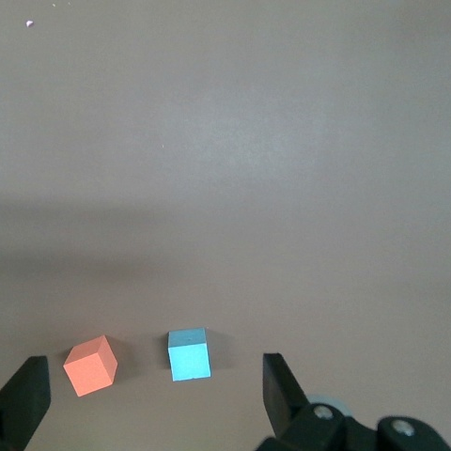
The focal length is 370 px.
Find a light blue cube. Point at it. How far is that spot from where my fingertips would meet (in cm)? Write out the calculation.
Where the fingertips would meet: at (156, 359), depth ≈ 16.4 cm
Light blue cube: at (188, 345), depth ≈ 57.3 cm
Forward = object depth − fingertip depth = 57.3 − 16.4 = 40.9 cm
Right of the fingertips ≈ 2.3 cm
Down from the fingertips ≈ 12.7 cm
Straight-line distance = √(forward² + right² + down²) = √(40.9² + 2.3² + 12.7²) = 42.9 cm
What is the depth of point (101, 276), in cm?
60.7
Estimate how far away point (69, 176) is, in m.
0.579
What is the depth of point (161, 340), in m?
0.627
